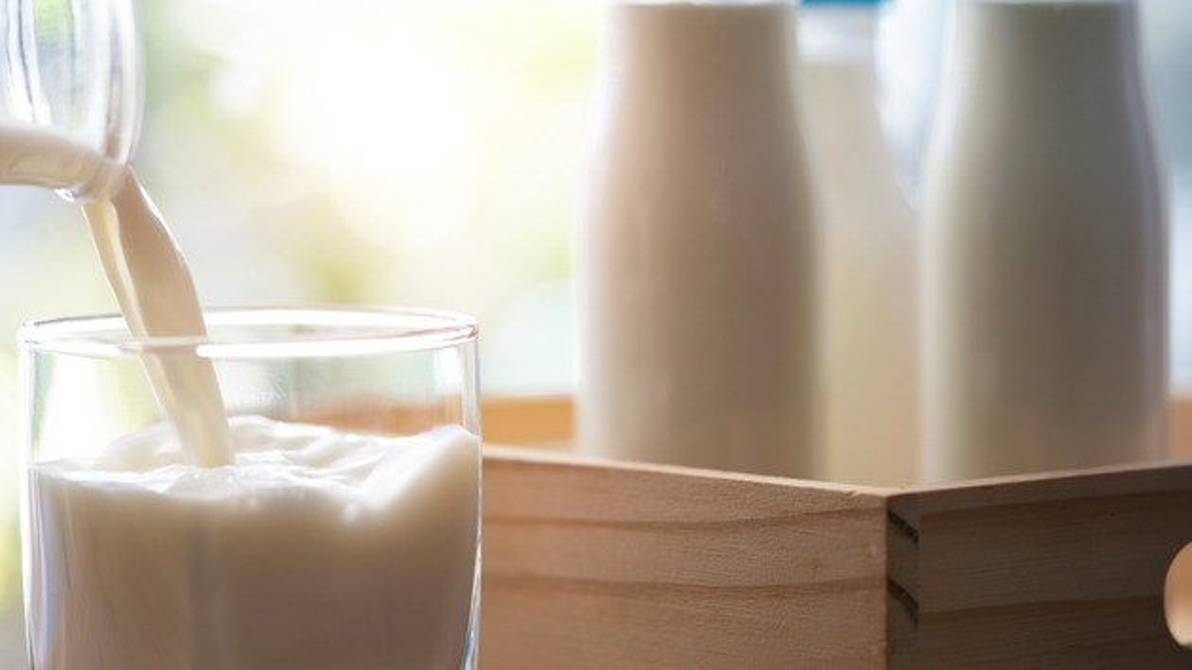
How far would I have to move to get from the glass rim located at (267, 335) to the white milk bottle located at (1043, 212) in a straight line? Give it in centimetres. 17.9 cm.
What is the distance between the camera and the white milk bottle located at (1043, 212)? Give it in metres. 0.628 m.
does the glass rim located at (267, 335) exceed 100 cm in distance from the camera No.
